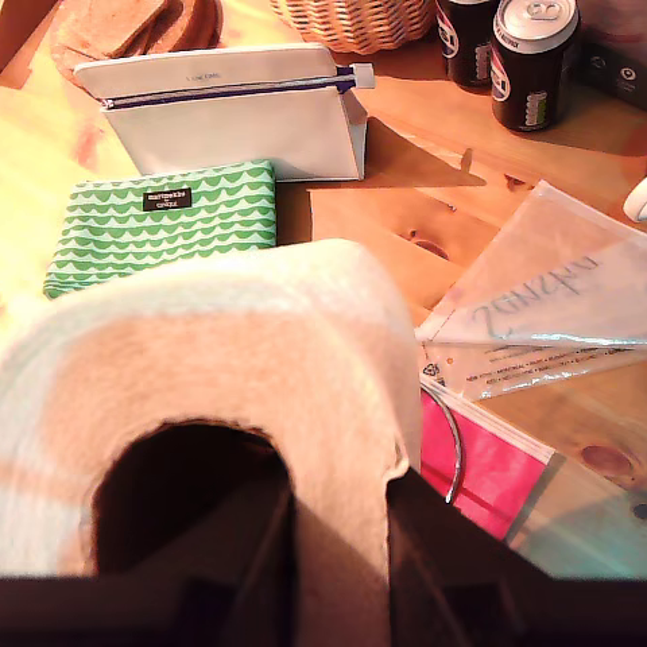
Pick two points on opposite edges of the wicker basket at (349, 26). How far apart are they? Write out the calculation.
Physical size ≈ 12.6 cm
Edges: (295, 26), (429, 26)
Apparent size = 429 - 295 = 134 px
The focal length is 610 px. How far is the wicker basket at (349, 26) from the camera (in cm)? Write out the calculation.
Depth = focal length · physical size / apparent size = 610 · 12.6 / 134 = 57.4 cm
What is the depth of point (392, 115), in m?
0.588
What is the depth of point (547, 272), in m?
0.500
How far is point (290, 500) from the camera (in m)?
0.104
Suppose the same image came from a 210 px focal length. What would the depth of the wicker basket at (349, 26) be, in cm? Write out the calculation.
Depth = focal length · physical size / apparent size = 210 · 12.6 / 134 = 19.7 cm
